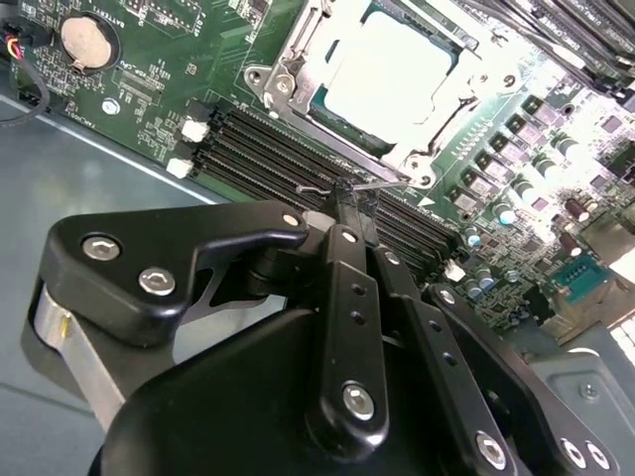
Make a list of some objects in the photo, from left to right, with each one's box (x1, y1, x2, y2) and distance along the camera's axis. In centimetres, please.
1. black cable bundle: [0, 58, 51, 128]; 16.4 cm
2. green motherboard: [20, 0, 635, 327]; 16.7 cm
3. black memory slot: [195, 110, 461, 280]; 18.9 cm
4. cylindrical capacitor: [464, 279, 482, 299]; 22.4 cm
5. cylindrical capacitor: [464, 226, 481, 248]; 20.4 cm
6. cylindrical capacitor: [475, 268, 494, 291]; 22.1 cm
7. cylindrical capacitor: [492, 203, 517, 225]; 19.4 cm
8. cylindrical capacitor: [505, 270, 520, 283]; 22.5 cm
9. cylindrical capacitor: [514, 180, 538, 205]; 18.7 cm
10. cylindrical capacitor: [536, 159, 561, 182]; 18.0 cm
11. cylindrical capacitor: [556, 138, 593, 162]; 17.5 cm
12. cylindrical capacitor: [559, 232, 582, 257]; 20.5 cm
13. cylindrical capacitor: [565, 198, 590, 222]; 19.2 cm

